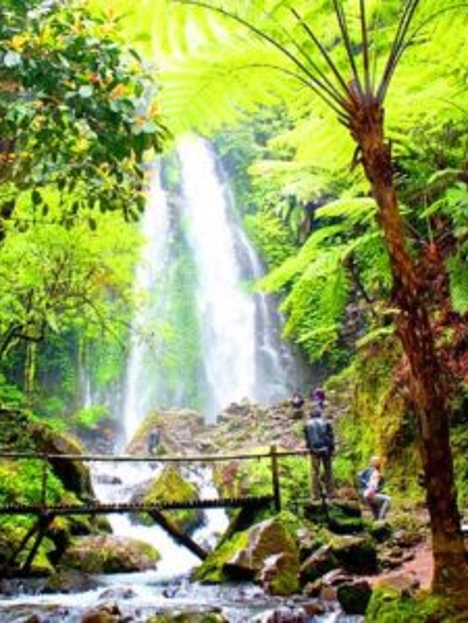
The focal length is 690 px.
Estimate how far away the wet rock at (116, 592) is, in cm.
668.2
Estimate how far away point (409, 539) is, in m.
6.865
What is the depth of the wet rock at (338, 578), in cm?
598.8
